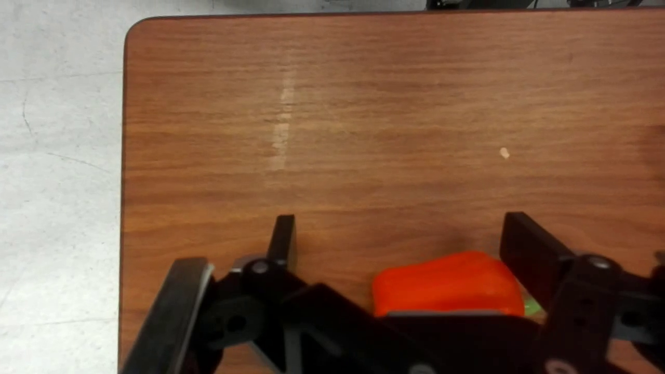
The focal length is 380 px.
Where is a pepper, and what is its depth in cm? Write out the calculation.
Pixel: (449, 286)
Edges: (372, 283), (519, 283)
Size in the image = 519 - 372 = 147 px
Physical size ≈ 5.9 cm
Distance from the camera = focal length * physical size / size in the image = 380 * 5.9 / 147 = 15.3 cm
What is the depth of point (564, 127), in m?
0.19
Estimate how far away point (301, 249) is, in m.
0.18
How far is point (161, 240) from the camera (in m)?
0.18
